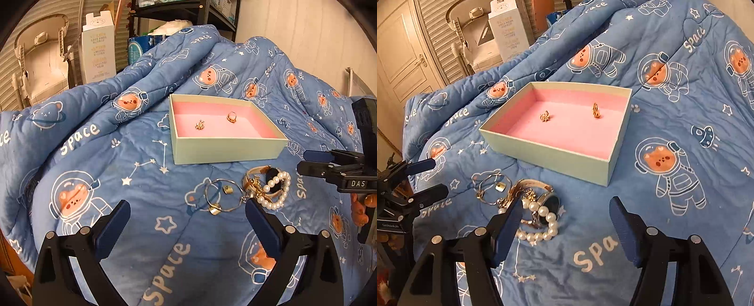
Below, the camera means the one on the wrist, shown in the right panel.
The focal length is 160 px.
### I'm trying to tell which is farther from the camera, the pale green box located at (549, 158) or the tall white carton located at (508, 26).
tall white carton

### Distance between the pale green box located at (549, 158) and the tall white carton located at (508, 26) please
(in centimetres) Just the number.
54.1

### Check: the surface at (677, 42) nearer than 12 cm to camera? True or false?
False

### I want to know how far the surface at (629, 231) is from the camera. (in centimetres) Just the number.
7.5

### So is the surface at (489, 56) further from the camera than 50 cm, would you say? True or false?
True

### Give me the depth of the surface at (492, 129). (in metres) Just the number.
0.248

